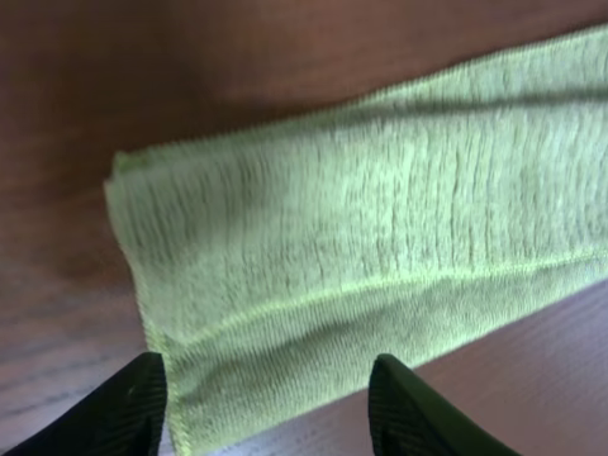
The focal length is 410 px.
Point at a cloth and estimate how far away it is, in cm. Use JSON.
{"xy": [350, 233], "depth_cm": 17.0}
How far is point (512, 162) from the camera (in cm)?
19.3
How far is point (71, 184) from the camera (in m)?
0.150
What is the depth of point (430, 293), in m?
0.189
